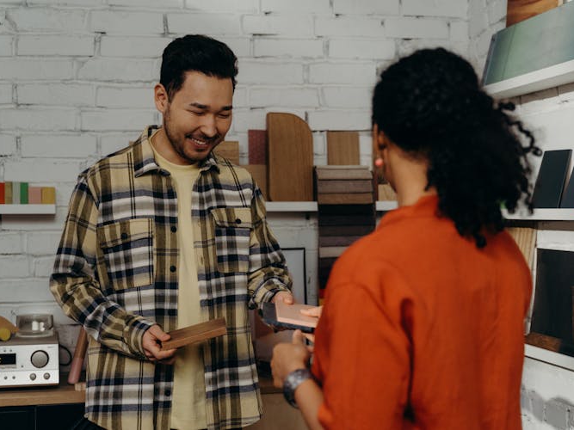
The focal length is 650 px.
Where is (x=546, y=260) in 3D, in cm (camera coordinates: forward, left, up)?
(209, -83, -15)

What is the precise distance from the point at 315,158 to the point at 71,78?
3.29 feet

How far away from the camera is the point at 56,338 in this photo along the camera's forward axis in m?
2.27

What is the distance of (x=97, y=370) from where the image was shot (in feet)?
5.51

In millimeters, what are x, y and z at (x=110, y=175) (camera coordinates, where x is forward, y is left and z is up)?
(1723, 470, 104)

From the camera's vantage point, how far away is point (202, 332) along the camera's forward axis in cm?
146

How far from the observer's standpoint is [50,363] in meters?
2.18

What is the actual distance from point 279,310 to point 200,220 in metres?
0.44

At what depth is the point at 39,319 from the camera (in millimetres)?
2400

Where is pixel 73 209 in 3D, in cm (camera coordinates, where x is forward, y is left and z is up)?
(169, 56, 1)

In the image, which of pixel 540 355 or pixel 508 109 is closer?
pixel 508 109

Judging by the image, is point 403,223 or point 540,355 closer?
point 403,223

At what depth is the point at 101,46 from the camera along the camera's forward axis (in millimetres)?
2507

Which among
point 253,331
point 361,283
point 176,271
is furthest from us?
point 253,331

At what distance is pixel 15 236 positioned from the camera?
248 centimetres

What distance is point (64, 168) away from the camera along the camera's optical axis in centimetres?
249

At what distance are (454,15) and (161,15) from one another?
1212mm

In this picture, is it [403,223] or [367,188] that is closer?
[403,223]

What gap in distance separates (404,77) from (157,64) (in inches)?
70.9

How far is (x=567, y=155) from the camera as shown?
6.46 feet

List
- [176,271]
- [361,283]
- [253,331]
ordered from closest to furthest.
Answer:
[361,283] < [176,271] < [253,331]

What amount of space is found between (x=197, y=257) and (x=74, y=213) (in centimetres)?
34

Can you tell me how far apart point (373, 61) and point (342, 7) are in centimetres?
25
